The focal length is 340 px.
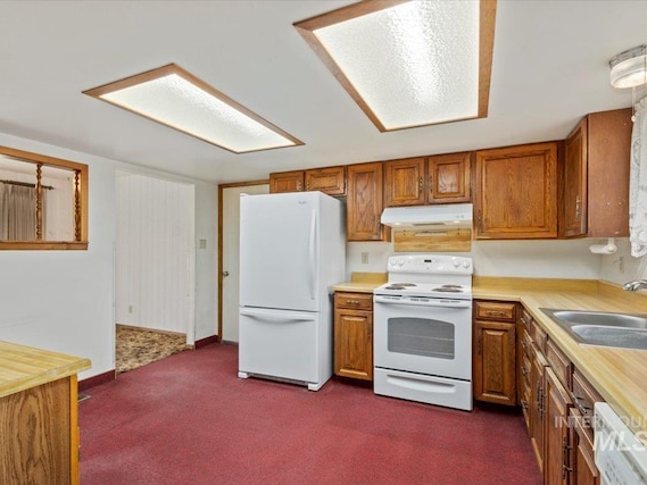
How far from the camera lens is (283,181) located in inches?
146

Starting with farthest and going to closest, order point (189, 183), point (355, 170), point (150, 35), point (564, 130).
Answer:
point (189, 183) > point (355, 170) > point (564, 130) > point (150, 35)

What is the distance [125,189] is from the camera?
5171 millimetres

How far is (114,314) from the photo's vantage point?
336 cm

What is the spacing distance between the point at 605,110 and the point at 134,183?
18.0ft

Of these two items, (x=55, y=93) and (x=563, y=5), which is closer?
(x=563, y=5)

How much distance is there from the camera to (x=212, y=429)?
2368 mm

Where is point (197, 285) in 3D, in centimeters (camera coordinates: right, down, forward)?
(-156, 54, 422)

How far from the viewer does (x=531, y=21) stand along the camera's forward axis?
1237mm

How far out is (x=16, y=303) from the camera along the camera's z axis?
2614mm

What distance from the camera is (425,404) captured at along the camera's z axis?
271 centimetres

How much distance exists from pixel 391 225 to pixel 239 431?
2.15 metres

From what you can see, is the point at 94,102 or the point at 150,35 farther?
the point at 94,102

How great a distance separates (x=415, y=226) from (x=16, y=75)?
3.01 meters

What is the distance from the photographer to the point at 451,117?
7.24ft

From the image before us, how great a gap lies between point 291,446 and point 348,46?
2.30 metres

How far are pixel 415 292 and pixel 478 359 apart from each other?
2.27 feet

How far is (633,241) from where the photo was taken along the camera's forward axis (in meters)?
1.83

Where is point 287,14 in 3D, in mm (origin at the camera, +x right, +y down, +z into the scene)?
(-131, -829, 1225)

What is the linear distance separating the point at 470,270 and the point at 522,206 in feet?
2.35

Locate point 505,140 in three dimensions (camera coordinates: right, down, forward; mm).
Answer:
(1449, -814, 2645)

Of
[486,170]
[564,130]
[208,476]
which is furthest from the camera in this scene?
[486,170]

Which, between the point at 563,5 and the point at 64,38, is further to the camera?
the point at 64,38
